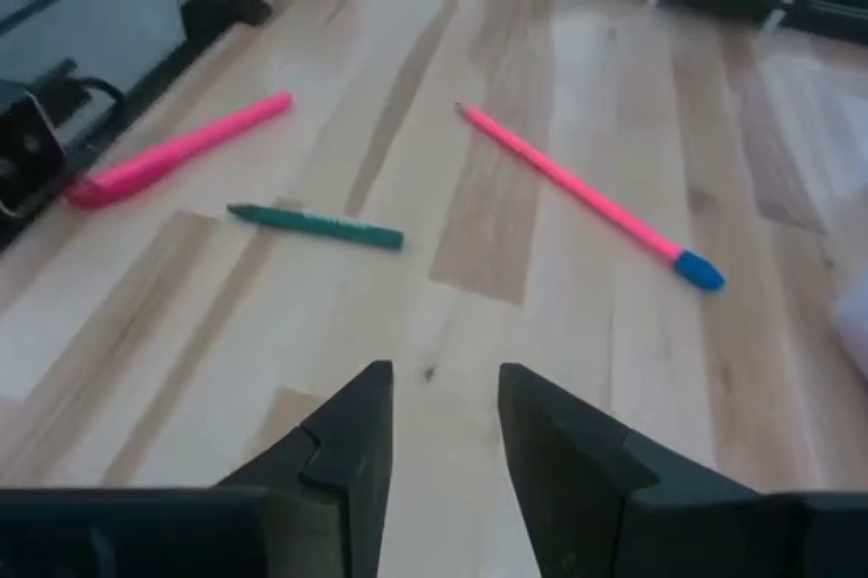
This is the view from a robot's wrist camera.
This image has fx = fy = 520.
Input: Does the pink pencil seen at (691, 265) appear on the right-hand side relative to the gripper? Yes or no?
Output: Yes.
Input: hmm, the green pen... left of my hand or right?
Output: Left.
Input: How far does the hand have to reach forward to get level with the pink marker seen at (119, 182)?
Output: 16.3 centimeters.
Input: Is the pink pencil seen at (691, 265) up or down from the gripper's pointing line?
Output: Down.
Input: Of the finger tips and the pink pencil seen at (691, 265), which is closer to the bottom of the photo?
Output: The finger tips.
